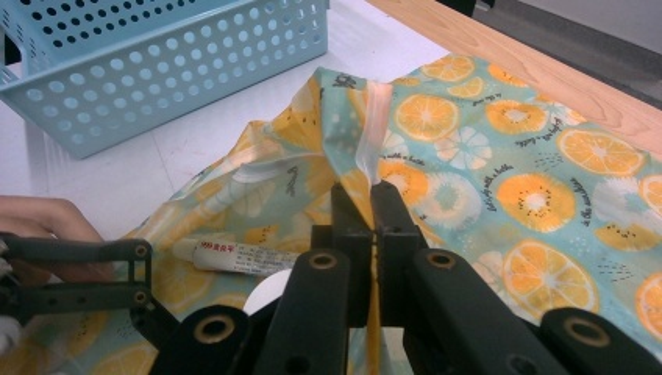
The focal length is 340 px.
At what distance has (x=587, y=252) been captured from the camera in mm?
206

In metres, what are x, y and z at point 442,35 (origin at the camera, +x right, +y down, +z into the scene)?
(0.135, -0.183, 0.407)

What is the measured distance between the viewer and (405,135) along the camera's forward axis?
0.916 ft

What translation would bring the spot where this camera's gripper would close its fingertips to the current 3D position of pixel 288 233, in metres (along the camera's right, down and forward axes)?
(-0.036, 0.024, 0.107)

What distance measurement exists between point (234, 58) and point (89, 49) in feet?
0.757

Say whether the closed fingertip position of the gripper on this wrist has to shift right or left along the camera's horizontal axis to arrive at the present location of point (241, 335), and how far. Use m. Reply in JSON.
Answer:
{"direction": "left", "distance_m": 0.023}

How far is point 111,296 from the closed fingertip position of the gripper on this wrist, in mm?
129

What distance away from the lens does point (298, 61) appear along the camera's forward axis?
35.4 cm

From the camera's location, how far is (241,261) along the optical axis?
8.44 inches

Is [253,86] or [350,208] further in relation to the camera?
[253,86]

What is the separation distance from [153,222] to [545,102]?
12.58 inches

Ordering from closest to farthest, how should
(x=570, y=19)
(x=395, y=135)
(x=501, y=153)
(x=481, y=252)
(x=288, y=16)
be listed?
(x=481, y=252)
(x=501, y=153)
(x=395, y=135)
(x=288, y=16)
(x=570, y=19)

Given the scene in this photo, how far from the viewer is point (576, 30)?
53.42 inches

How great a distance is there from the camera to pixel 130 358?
0.193 metres

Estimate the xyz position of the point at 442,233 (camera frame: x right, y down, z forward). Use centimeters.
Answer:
(7.4, 3.1, 22.3)

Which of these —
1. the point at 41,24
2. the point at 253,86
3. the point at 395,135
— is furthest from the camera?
the point at 41,24

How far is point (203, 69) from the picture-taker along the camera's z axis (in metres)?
0.303

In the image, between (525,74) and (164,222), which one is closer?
(164,222)

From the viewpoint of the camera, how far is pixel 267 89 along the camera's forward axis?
0.339 m

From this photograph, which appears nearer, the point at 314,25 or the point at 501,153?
the point at 501,153

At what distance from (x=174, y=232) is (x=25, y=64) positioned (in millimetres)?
257

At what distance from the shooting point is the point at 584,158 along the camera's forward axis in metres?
0.238

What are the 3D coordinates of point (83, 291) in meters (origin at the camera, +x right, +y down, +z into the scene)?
(-0.113, 0.048, 0.154)

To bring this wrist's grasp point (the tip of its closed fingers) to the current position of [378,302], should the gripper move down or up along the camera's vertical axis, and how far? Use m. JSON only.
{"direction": "down", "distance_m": 0.020}

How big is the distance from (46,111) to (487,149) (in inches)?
13.32

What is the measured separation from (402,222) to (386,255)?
0.010m

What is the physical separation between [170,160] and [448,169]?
0.754 feet
